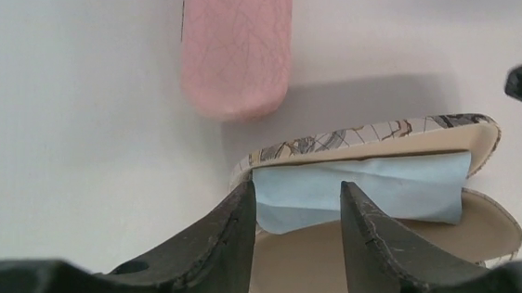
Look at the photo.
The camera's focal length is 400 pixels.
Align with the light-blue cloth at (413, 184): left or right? right
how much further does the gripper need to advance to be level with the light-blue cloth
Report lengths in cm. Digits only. 6
